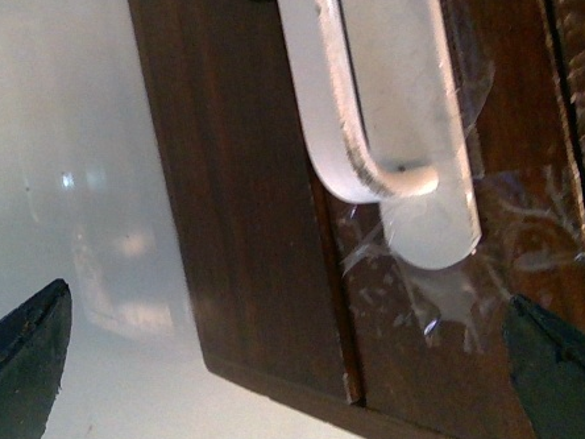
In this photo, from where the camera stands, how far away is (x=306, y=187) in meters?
0.182

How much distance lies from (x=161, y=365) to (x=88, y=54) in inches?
6.39

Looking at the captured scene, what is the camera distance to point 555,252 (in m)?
0.127

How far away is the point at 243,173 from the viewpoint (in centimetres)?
20.9

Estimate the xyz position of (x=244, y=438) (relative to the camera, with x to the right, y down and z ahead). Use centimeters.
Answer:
(-2.8, 12.2, 30.0)

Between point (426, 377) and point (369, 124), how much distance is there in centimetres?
7.8

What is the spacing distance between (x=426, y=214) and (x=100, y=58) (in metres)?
0.189

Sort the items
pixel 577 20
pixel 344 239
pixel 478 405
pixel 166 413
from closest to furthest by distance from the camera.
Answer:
pixel 577 20, pixel 478 405, pixel 344 239, pixel 166 413

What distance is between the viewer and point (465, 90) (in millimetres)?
133

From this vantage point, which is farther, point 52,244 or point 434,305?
point 52,244

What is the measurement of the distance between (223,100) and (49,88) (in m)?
0.093

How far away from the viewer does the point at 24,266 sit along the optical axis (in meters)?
0.229

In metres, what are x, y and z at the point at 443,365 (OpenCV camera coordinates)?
(0.043, 0.042, 0.158)

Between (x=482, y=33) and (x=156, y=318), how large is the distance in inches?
8.10

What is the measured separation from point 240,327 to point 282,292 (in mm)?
45

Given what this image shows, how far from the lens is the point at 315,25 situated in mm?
120

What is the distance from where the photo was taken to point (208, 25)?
8.13 inches

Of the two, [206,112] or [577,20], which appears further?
[206,112]

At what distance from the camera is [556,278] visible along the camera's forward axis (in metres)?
0.128

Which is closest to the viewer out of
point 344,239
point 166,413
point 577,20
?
point 577,20

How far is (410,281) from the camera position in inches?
6.26

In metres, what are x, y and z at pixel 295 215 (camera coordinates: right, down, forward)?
(0.001, -0.002, 0.189)

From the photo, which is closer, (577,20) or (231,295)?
(577,20)
